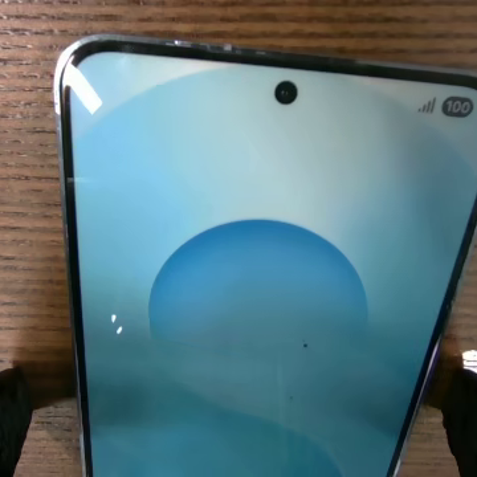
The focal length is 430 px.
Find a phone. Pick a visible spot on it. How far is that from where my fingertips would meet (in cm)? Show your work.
Where the fingertips would meet: at (237, 391), depth ~ 9.5 cm
Phone: at (277, 174), depth ~ 7.2 cm
Ahead = object depth - fingertip depth = 7.2 - 9.5 = -2.3 cm
Right of the fingertips ~ 0.7 cm
Down from the fingertips ~ -4.5 cm
Total distance = sqrt(ahead**2 + right**2 + down**2) = sqrt((-2.3)**2 + 0.7**2 + (-4.5)**2) = 5.1 cm
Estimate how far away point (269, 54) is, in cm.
6.7
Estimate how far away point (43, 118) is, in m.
0.076
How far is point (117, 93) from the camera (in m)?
0.067
